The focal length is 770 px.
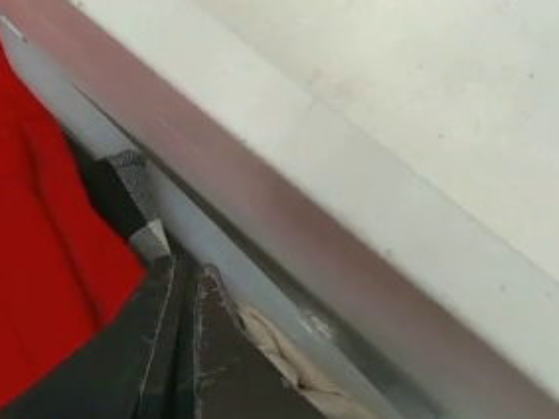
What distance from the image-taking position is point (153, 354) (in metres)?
0.10

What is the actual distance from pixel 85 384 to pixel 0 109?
25.2 cm

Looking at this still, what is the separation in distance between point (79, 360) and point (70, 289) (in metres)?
0.20

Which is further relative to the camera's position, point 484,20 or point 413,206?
point 484,20

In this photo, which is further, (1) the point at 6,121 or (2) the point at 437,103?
(1) the point at 6,121

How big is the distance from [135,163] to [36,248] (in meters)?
0.05

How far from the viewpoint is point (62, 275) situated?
0.928 feet

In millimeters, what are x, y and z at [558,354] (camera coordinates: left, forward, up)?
(-39, 112, -20)

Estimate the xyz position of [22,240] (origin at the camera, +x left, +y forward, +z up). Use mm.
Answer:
(98, 290, -12)

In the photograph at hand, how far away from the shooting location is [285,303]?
288mm

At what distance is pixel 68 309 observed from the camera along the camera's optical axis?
0.28 m

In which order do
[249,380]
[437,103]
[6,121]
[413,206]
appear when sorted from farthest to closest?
[6,121], [437,103], [413,206], [249,380]

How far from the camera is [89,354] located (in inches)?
3.75

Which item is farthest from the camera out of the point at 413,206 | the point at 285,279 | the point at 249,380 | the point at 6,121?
the point at 6,121

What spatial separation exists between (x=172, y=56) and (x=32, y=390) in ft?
0.19

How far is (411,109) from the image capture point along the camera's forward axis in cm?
15.8

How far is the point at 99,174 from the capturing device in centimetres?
29.2

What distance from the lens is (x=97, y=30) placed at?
5.14 inches

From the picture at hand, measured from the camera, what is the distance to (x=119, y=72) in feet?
0.51

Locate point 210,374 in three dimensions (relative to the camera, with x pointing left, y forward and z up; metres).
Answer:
(0.008, 0.090, -0.019)

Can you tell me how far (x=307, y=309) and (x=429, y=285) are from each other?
17.2 centimetres

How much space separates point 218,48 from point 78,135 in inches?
7.87
